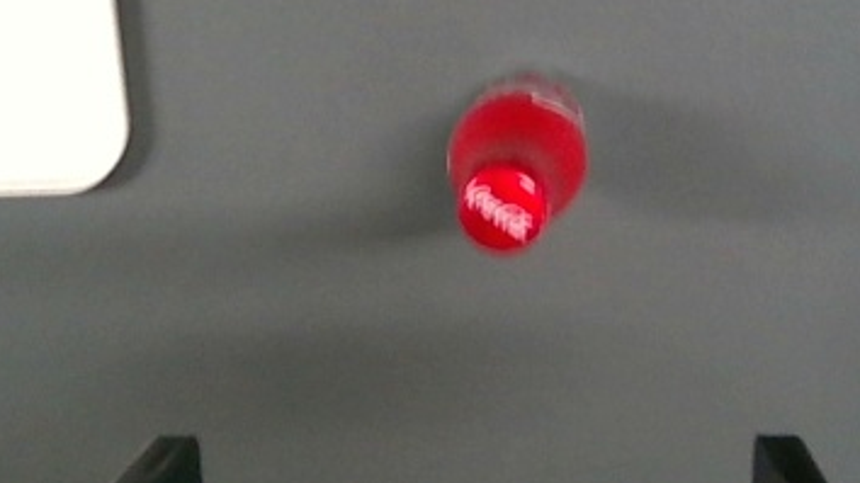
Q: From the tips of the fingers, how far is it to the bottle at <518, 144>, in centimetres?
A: 16.5 cm
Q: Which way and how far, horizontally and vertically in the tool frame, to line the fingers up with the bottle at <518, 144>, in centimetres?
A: right: 0.6 cm and up: 2.9 cm
